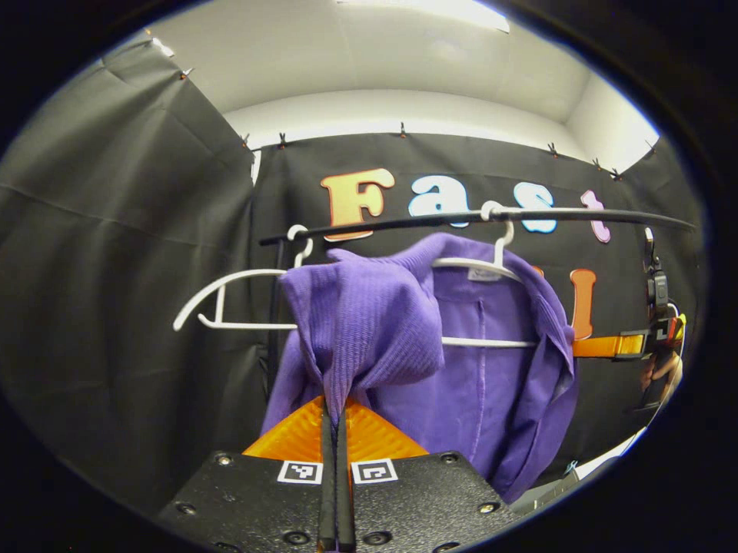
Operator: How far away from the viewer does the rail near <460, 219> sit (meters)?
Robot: Approx. 0.297 meters
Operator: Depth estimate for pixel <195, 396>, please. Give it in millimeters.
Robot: Approx. 471 millimeters
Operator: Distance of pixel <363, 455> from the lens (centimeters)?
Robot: Approx. 7.1 centimeters
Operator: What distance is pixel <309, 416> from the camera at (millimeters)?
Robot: Approx. 99 millimeters
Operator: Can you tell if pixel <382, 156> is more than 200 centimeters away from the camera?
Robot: No
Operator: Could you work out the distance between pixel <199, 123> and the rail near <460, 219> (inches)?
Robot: Approx. 33.0 inches
